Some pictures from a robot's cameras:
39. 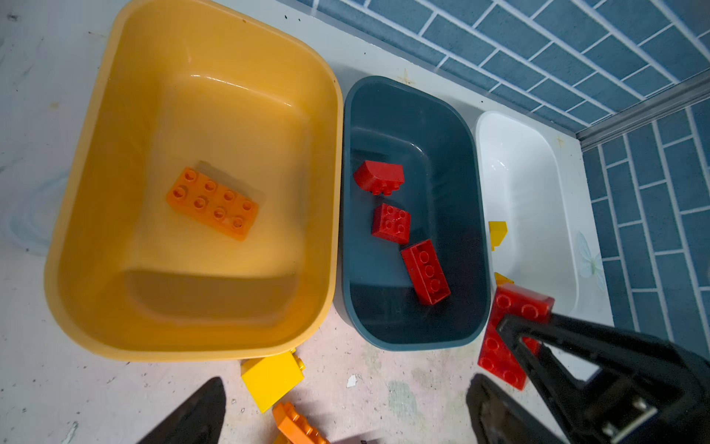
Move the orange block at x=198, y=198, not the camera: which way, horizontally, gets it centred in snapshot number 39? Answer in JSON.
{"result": "right"}
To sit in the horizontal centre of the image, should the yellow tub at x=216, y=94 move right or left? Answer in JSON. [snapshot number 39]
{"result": "right"}
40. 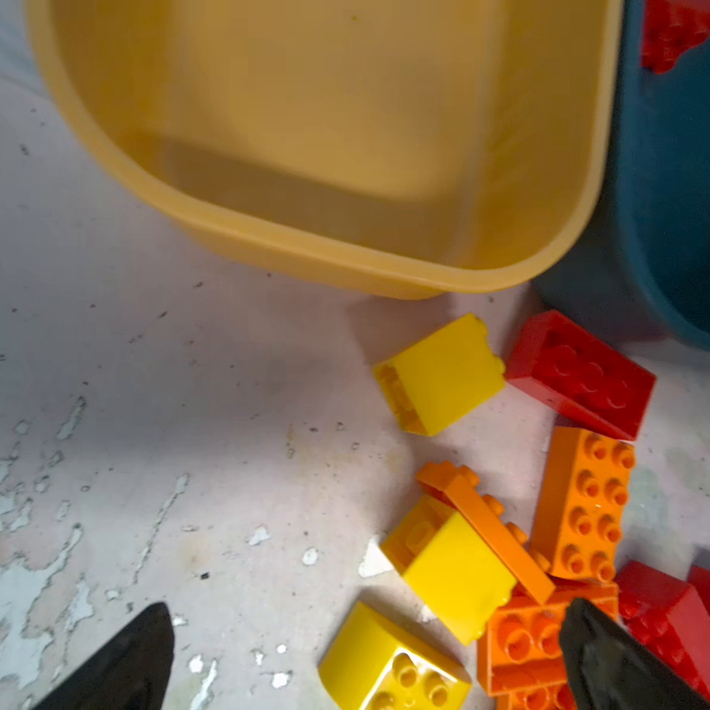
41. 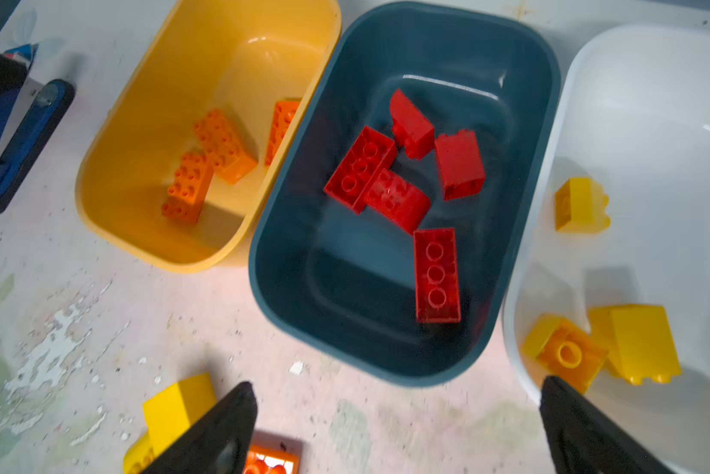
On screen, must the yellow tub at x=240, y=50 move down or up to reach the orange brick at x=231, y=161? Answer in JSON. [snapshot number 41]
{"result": "down"}
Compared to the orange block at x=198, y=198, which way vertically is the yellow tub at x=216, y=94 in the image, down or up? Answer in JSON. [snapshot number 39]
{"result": "up"}
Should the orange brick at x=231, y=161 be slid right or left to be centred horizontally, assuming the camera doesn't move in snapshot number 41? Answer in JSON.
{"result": "right"}
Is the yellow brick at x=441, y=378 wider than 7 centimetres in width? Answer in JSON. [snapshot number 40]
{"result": false}
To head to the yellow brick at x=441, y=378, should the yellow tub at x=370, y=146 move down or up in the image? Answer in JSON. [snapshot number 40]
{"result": "down"}
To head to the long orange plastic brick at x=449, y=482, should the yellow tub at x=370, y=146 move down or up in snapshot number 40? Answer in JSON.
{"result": "down"}
